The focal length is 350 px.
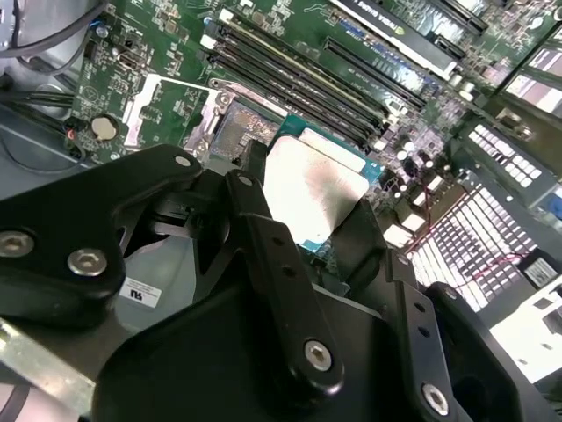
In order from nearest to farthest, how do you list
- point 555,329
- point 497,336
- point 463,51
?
point 497,336
point 463,51
point 555,329

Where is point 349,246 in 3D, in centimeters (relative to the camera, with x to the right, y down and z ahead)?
(2.9, 1.6, 14.7)

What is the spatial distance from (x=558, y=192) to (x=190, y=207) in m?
0.195

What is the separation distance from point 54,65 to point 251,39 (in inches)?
6.69

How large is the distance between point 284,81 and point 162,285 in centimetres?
17.8

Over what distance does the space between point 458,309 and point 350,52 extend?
0.679 feet

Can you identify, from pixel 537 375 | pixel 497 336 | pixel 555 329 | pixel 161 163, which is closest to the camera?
pixel 161 163

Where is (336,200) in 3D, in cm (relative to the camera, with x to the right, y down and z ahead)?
(2.5, -0.3, 15.1)

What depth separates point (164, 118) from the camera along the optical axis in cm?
28.8

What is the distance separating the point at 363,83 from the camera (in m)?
0.264

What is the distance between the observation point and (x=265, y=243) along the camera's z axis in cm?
8.5

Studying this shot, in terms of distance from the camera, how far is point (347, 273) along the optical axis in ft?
0.455

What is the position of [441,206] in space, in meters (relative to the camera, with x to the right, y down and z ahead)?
(0.136, -0.002, 0.292)

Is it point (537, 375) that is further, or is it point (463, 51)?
point (537, 375)

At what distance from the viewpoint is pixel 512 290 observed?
0.628 feet

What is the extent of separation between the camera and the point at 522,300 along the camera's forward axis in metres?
0.181

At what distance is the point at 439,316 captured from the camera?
0.109m

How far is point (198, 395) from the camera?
56 millimetres

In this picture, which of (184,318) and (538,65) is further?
(538,65)

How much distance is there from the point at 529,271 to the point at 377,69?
16.7 centimetres

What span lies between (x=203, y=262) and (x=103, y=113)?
9.25 inches

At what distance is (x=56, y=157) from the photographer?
0.972 feet

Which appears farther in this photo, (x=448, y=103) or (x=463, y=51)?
(x=448, y=103)
